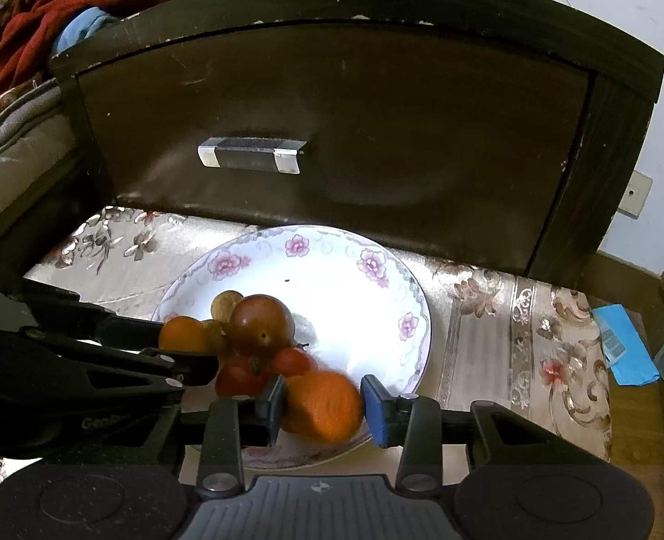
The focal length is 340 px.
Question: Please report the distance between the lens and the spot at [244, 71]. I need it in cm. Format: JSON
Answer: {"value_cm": 21.1}

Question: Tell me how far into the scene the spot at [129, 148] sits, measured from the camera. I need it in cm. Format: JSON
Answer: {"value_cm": 29.8}

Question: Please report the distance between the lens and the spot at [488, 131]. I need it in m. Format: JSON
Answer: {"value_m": 0.184}

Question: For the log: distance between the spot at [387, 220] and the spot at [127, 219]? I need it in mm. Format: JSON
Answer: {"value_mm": 291}

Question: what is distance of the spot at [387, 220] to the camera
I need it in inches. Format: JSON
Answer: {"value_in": 10.2}

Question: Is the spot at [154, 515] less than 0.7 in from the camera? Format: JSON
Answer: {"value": false}

